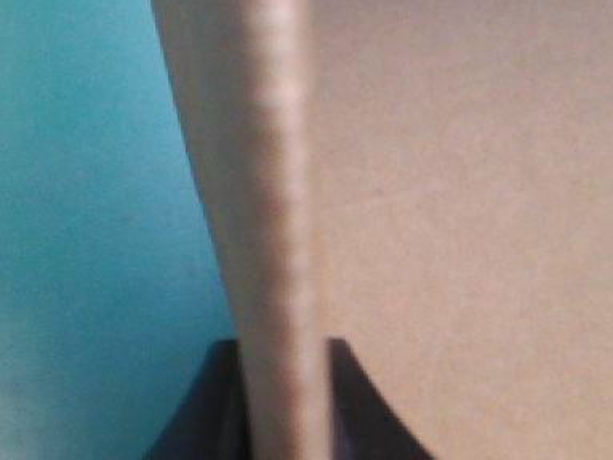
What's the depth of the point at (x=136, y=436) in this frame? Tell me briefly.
About 11.6 in from the camera.
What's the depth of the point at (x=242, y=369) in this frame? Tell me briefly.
About 4.1 in from the camera.
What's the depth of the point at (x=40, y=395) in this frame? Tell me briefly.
About 11.6 in from the camera.
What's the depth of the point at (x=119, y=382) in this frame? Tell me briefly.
About 11.7 in from the camera.
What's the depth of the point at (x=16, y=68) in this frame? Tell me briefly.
About 12.2 in from the camera.
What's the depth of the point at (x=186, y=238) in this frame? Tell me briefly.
About 12.0 in from the camera.
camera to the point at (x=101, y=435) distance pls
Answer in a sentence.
It's about 11.6 in away.
